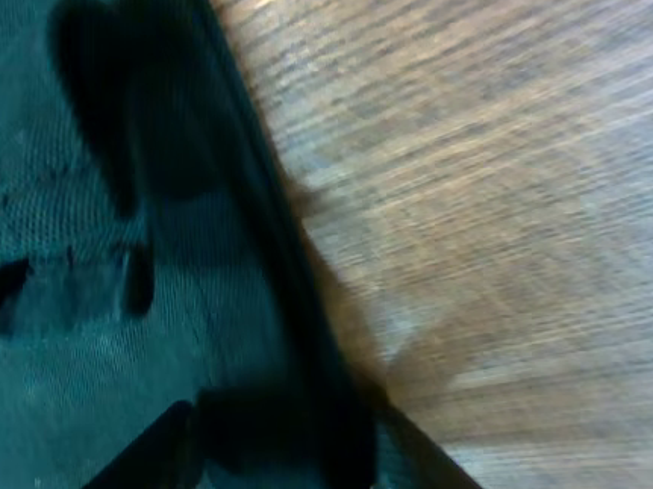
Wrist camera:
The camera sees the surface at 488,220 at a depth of 3.2 inches.
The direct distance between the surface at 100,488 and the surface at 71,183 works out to 2.3 inches.
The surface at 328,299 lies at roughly 3.6 inches from the camera.
